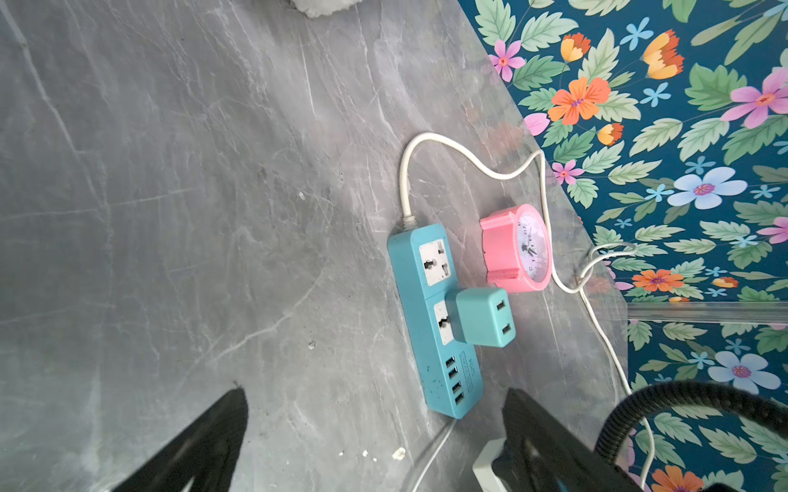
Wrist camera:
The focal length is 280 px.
### If I'm looking through this camera, how far away is the teal strip seen at column 430, row 323? No need to be exact. Reply in plain English.
That's 9 in.

### How should I move, left or right, to get my gripper in line with the teal strip seen at column 430, row 323? Reply in plain English.
Right, no doubt.

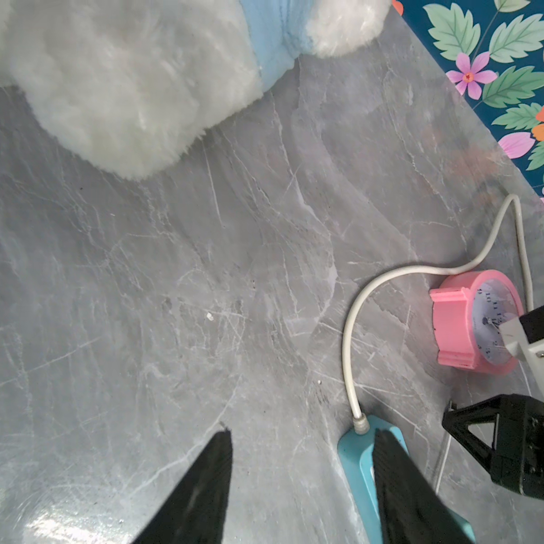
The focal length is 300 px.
### If I'm looking through this camera, how far away is the plush bear seen at column 123, row 94? No need to be exact. Reply in plain English.
That's 5 in.

### How should I move, left or right, to get my gripper in line with the plush bear seen at column 123, row 94? Reply in plain English.
Left, no doubt.

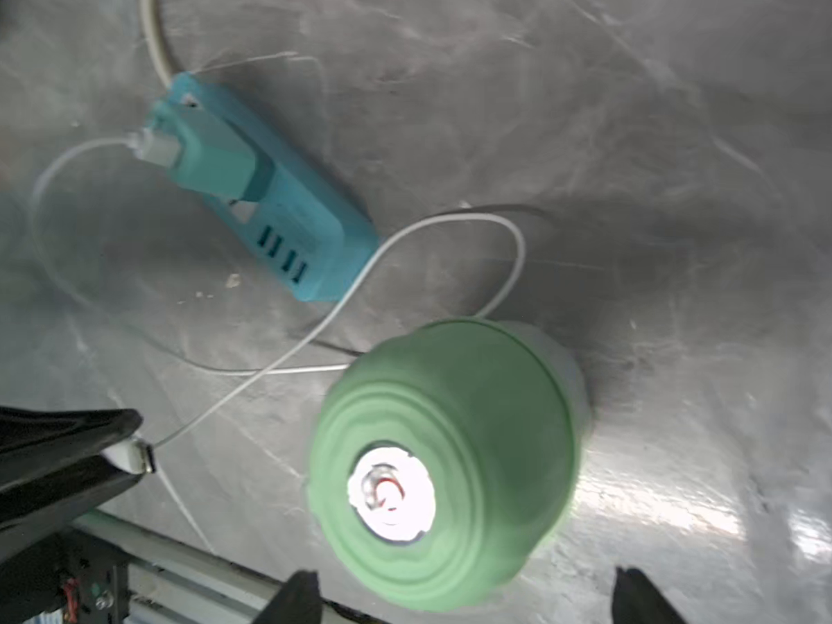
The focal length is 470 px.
### If I'm looking through this camera, how far away is the teal power strip seen at column 263, row 200? No need to be exact. Reply in plain English.
That's 10 in.

### How should I move, left or right, to get my gripper in line with the teal power strip seen at column 263, row 200? Reply in plain English.
Left, no doubt.

